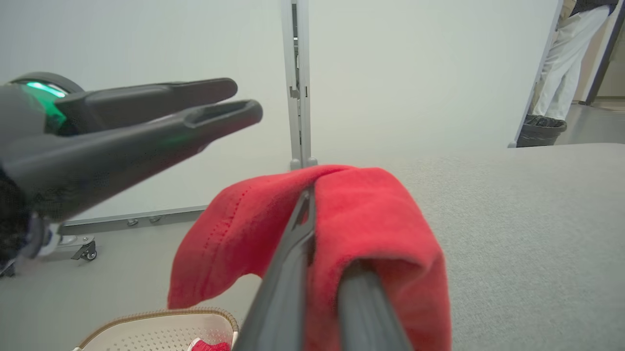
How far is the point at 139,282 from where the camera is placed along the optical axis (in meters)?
0.711

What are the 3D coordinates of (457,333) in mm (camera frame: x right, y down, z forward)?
(142, 155, 227)

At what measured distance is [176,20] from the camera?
67.6 cm

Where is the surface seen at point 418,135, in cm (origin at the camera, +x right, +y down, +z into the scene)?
(43.8, -16.2, 97.4)

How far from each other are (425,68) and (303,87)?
0.452 meters

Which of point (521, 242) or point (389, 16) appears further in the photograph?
point (389, 16)

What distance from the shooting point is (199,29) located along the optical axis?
69.6 centimetres

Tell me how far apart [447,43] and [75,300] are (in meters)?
1.449

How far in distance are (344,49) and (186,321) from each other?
86.3cm

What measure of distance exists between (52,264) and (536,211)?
4.390 feet

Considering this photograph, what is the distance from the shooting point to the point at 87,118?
0.115 m

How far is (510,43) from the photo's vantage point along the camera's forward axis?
876 mm

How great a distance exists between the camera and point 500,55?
890 mm

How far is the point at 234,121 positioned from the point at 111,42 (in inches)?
33.97

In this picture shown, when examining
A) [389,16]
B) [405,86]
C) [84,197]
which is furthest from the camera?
[405,86]

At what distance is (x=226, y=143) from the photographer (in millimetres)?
851

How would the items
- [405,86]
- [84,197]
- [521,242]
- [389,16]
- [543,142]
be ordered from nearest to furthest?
[84,197]
[521,242]
[389,16]
[405,86]
[543,142]

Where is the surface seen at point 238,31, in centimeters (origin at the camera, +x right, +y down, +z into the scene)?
(-22.2, -43.7, 71.8)

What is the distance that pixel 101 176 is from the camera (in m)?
0.077

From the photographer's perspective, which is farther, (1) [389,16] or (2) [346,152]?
(2) [346,152]

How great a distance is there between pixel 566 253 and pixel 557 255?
0.016 meters

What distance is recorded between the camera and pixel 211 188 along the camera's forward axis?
0.916m
